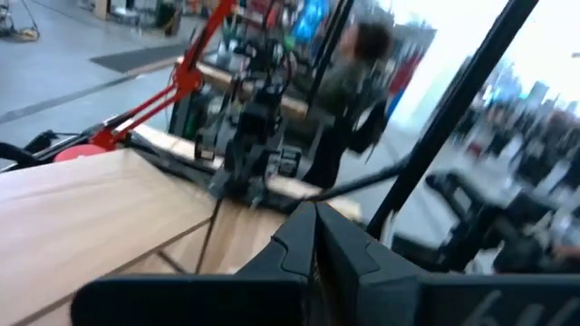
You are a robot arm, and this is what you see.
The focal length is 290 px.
| further back: the point at 40,213 or the point at 230,216 | the point at 230,216 |
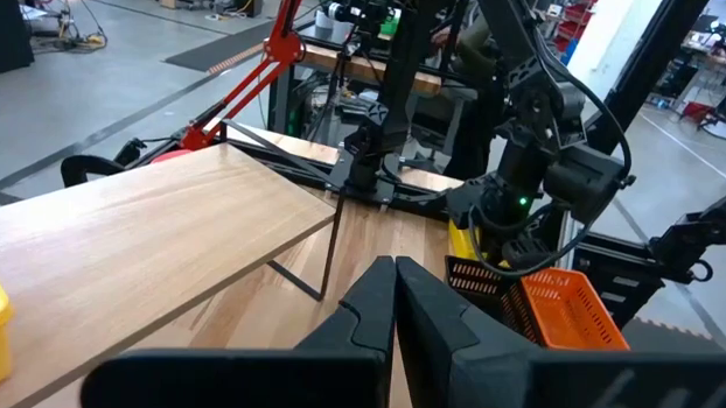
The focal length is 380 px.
| further back: the point at 685,205 or the point at 316,19 | the point at 685,205 |
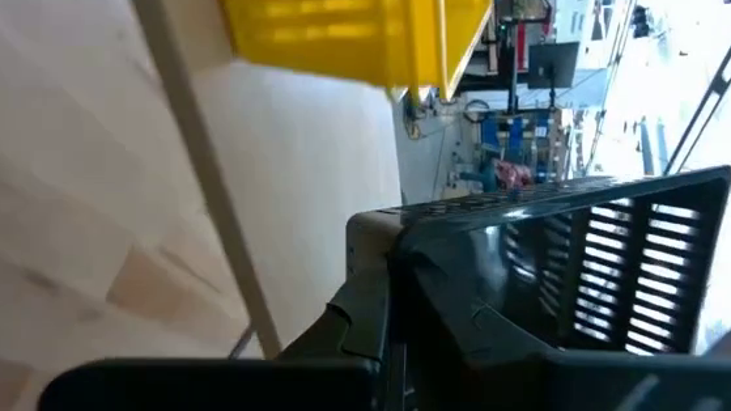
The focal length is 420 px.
| further back: the point at 527,293 or the point at 599,66 | the point at 599,66 |
